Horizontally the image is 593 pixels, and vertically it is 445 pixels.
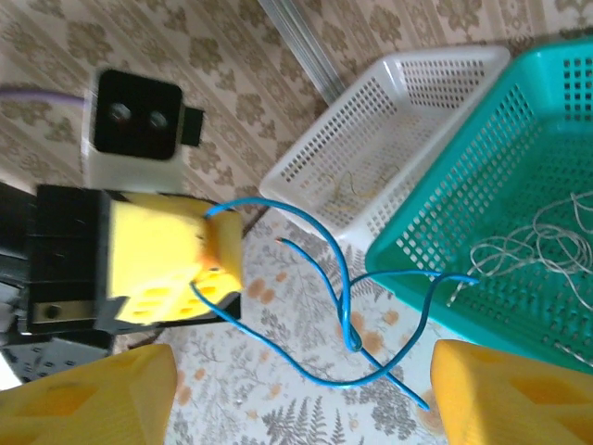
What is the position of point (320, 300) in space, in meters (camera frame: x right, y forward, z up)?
(0.030, 0.527, -0.114)

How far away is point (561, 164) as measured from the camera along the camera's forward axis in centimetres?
42.8

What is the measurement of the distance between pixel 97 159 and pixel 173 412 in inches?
20.26

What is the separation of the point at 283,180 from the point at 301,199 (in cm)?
4.8

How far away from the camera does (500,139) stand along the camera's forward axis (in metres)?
0.433

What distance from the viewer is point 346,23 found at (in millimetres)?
667

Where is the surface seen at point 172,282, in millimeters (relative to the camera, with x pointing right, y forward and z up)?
(-43, 123, -21)

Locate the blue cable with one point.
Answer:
(345, 306)

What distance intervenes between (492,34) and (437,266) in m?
0.333

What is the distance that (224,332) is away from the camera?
0.608 m

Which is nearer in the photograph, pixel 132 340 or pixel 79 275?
pixel 79 275

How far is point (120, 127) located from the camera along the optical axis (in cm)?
17.8

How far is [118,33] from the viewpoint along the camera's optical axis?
0.611 m

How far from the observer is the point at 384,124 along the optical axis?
68.5 centimetres

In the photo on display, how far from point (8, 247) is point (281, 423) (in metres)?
0.361

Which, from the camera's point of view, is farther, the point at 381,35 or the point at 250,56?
the point at 250,56

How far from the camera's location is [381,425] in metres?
0.372

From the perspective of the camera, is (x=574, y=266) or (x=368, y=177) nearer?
(x=574, y=266)
